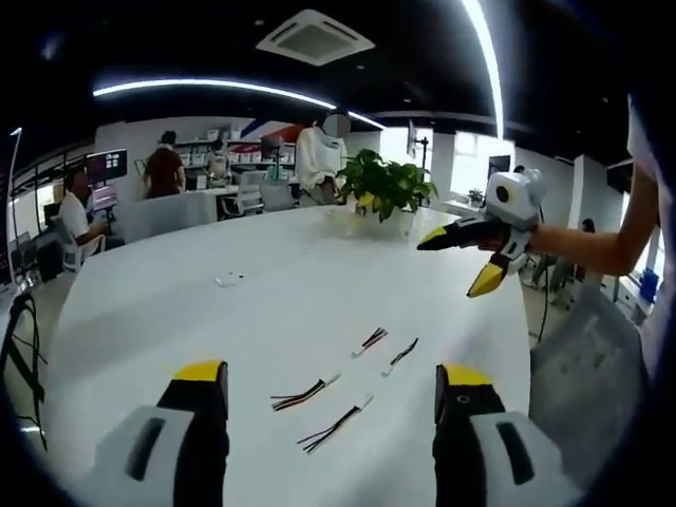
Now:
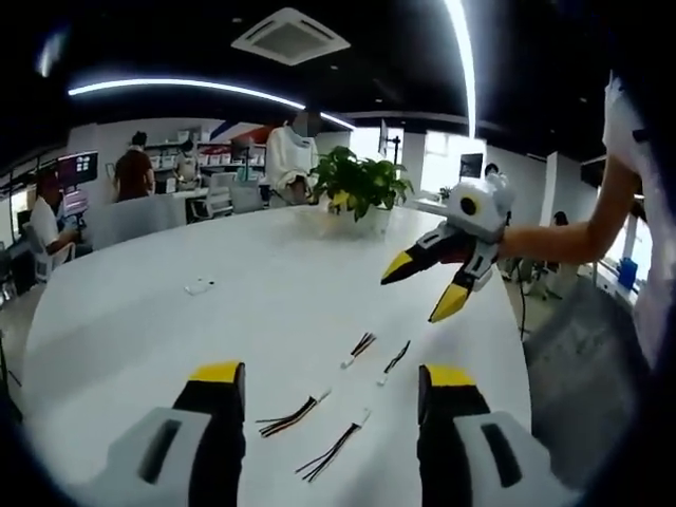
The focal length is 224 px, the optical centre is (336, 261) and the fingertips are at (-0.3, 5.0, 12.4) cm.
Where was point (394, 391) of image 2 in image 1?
[398, 381]
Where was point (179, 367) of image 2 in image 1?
[201, 351]
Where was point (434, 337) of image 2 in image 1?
[443, 337]
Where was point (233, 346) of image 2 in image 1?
[256, 334]
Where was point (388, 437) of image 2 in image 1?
[385, 422]
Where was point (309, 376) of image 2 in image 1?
[321, 361]
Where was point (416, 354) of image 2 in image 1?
[424, 351]
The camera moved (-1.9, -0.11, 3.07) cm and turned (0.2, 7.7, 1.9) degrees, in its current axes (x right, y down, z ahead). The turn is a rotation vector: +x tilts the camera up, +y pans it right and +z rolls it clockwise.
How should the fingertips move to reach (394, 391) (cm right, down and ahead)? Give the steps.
In image 1: (398, 381)
Lens distortion: large, but it mostly cancels out here
Corrected for the turn = (398, 381) rotated by (-0.2, -7.7, -1.9) degrees = (370, 377)
Shift in x = 370 - 394 = -24 px
Pixels from centre = 370 - 336 = 34 px
Depth = (focal length * move right - pixels from centre * move ahead) / shift = (224 * (-1.9) - 34 * 3.07) / (-24) = (-425.6 - 104.38) / (-24) = -529.98 / (-24) = 22.1 cm
Right of the camera ≈ 6.7 cm
Down from the camera ≈ 15.1 cm
From the fingertips = (right, down, depth) - fingertips = (6.7, 15.1, 22.1) - (-0.3, 5.0, 12.4) = (7.0, 10.1, 9.7) cm
If I closed now, would that point be between the fingertips? no
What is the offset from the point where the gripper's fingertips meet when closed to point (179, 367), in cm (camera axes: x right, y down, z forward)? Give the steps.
In image 1: (201, 351)
Lens distortion: too large to triangulate
Depth ≈ 21.3 cm
Right of the camera ≈ -20.6 cm
Down from the camera ≈ 13.9 cm
From the fingertips = (right, down, depth) - fingertips = (-20.6, 13.9, 21.3) - (-0.3, 5.0, 12.4) = (-20.3, 8.9, 8.9) cm
If I closed now, would that point be between the fingertips? no
